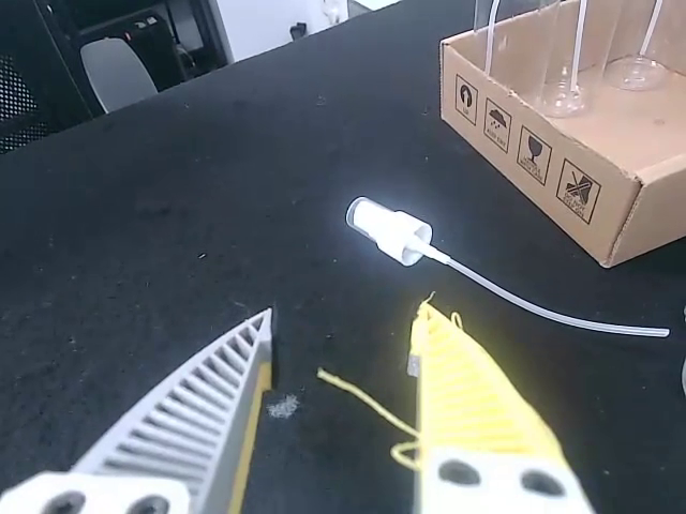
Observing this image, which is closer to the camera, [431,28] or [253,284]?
[253,284]

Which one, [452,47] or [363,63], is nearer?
[452,47]

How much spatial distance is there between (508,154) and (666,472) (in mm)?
153

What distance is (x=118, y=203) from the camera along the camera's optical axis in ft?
0.988

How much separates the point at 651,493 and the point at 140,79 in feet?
2.230

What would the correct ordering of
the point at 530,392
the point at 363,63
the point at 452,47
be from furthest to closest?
the point at 363,63
the point at 452,47
the point at 530,392

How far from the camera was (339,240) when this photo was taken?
0.249 meters

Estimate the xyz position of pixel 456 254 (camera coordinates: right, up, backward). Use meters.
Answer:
(0.059, -0.002, -0.234)

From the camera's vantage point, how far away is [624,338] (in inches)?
7.57

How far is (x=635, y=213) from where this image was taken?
18.8 centimetres

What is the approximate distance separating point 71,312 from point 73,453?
7.4 centimetres

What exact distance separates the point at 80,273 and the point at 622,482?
0.844 feet

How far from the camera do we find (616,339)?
0.193m

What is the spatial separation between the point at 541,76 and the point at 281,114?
0.171 m

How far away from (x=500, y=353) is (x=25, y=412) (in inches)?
7.94

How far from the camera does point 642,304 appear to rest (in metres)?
0.201

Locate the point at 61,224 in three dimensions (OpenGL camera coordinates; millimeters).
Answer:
(-164, 16, -295)

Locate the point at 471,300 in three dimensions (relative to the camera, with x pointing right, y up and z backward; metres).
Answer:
(0.061, -0.022, -0.216)

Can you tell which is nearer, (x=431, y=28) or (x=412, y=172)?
(x=412, y=172)

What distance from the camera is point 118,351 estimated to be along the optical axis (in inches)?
8.77

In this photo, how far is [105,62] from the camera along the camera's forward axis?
633 mm

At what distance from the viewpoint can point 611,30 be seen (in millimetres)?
307

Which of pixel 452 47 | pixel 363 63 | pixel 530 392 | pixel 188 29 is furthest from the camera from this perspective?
pixel 188 29
